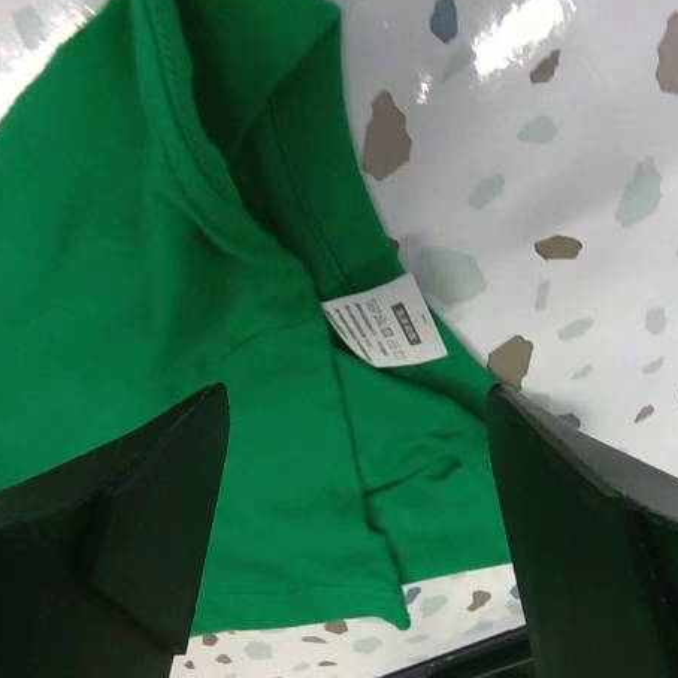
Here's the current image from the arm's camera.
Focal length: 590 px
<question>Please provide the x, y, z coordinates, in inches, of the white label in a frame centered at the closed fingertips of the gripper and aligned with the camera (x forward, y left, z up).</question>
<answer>(1.3, -0.3, 0.8)</answer>
